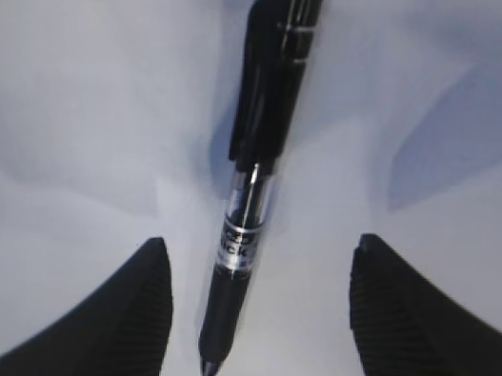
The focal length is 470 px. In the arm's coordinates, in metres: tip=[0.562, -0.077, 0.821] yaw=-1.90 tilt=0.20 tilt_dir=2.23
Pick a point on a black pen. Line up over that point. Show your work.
Black pen: pixel (259, 161)
Spot straight below the gripper: (261, 215)
Offset right in the image ≈ -0.001 m
Offset up in the image ≈ 0.018 m
Image right, in the arm's axes = (cos(yaw), sin(yaw)) = (cos(-1.90), sin(-1.90)) = (-0.323, -0.946)
Image up, in the arm's axes = (-sin(yaw), cos(yaw)) = (0.946, -0.323)
Move = offset right · image right + offset up · image up = -0.001 · (-0.323, -0.946) + 0.018 · (0.946, -0.323) = (0.017, -0.005) m
Goal = tip + move = (0.562, -0.077) + (0.017, -0.005) = (0.579, -0.082) m
Distance to move = √(0.017² + (-0.005)²) = 0.018 m
Already lined up (within 0.02 m)? 0.018 < 0.02, so yes
